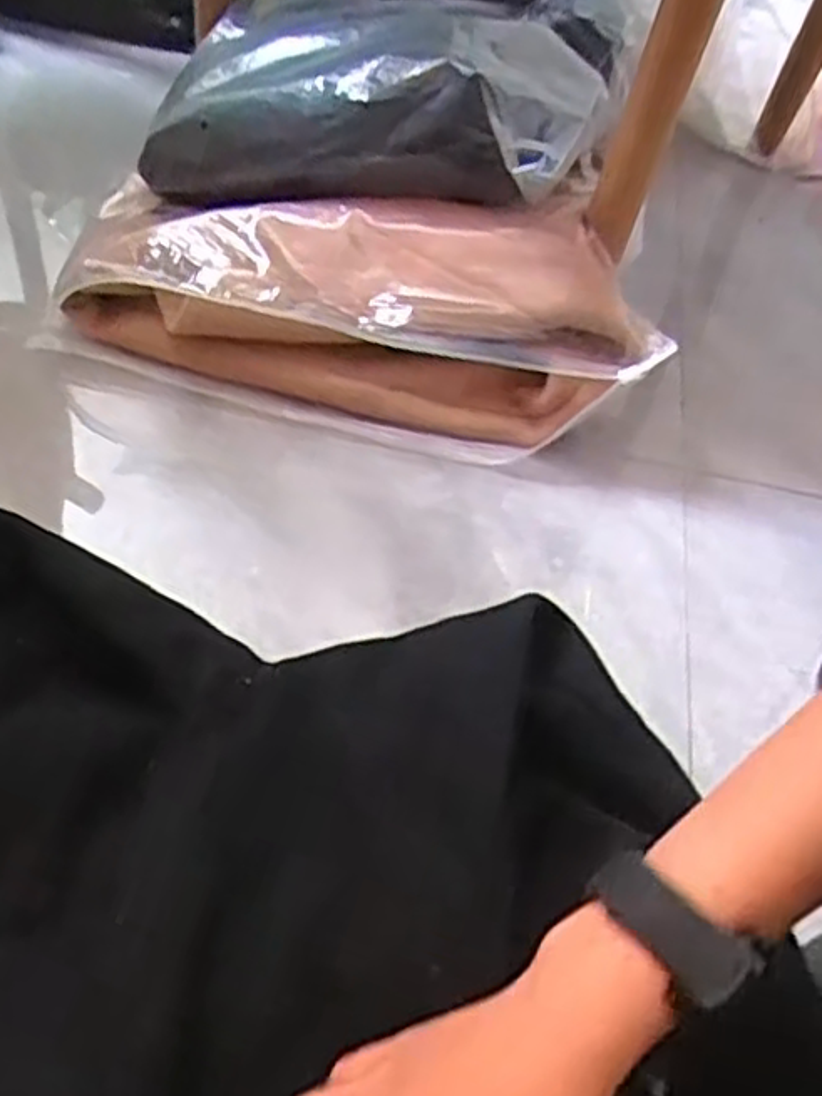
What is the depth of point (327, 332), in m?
0.585
